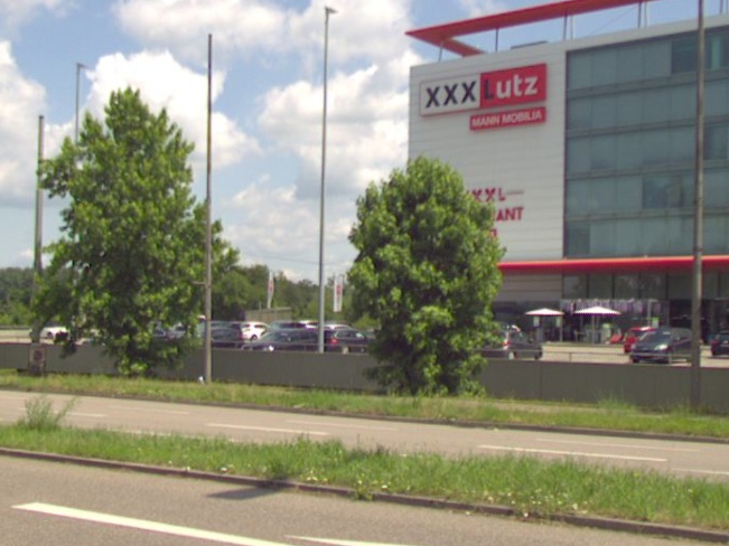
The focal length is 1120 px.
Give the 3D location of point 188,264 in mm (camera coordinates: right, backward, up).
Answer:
(-6523, -40626, 309)

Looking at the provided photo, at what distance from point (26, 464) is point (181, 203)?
29199 mm

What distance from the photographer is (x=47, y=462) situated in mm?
11614

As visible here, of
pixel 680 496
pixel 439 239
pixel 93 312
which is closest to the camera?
pixel 680 496

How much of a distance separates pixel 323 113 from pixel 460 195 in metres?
12.0

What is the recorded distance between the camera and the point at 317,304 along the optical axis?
4224 cm

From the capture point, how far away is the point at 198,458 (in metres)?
10.8

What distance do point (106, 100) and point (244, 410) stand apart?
17.3m

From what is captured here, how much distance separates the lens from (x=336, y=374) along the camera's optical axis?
1619 inches

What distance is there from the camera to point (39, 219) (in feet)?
137

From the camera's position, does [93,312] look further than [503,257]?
Yes

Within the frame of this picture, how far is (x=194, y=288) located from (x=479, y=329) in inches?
502

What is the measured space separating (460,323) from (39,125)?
19662mm

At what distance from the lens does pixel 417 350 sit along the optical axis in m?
30.8

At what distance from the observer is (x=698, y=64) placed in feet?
88.7

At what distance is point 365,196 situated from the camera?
32.6 meters

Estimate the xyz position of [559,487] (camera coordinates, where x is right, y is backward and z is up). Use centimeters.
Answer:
(148, -870, -161)

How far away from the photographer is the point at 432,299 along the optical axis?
32.5m

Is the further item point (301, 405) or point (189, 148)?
point (189, 148)

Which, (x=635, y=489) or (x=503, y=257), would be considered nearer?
(x=635, y=489)

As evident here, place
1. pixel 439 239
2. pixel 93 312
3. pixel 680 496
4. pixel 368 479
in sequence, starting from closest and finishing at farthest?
1. pixel 680 496
2. pixel 368 479
3. pixel 439 239
4. pixel 93 312

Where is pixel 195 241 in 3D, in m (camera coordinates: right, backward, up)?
(-6.28, -40.76, 1.16)

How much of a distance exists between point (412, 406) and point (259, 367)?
18.2 metres
